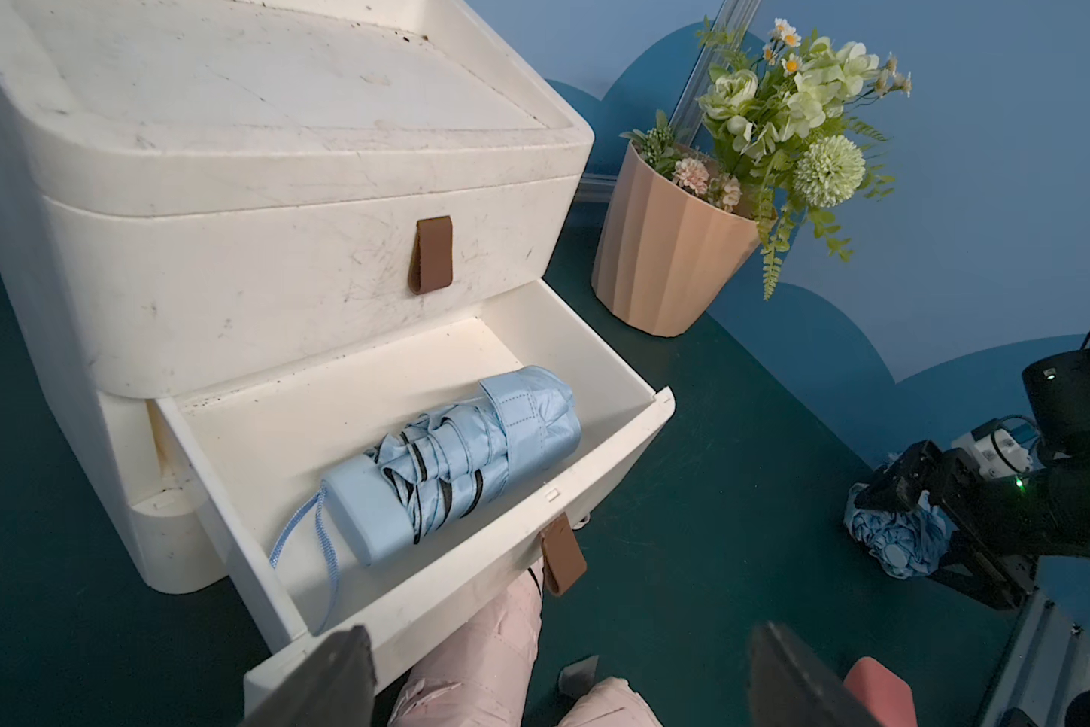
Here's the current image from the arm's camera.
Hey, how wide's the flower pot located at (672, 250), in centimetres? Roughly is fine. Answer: 15
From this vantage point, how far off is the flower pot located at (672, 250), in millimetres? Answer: 561
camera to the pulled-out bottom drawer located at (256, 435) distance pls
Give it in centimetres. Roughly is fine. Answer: 28
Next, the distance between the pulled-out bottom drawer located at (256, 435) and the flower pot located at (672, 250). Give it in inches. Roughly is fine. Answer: 17
